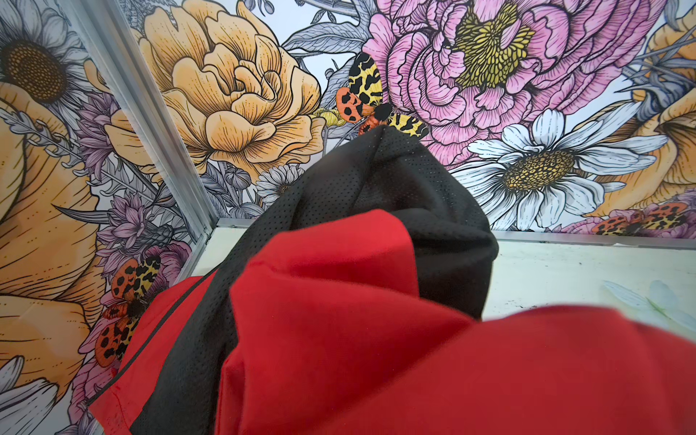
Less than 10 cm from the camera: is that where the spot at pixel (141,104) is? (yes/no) no
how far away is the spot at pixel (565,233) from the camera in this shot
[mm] Approximately 517 mm.
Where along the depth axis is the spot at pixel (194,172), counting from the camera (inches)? The depth is 18.7 in.
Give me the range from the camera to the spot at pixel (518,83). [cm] The depth is 34.4 cm.
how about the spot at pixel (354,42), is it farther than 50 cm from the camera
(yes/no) no
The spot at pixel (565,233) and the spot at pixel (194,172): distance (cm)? About 76.9 cm apart.
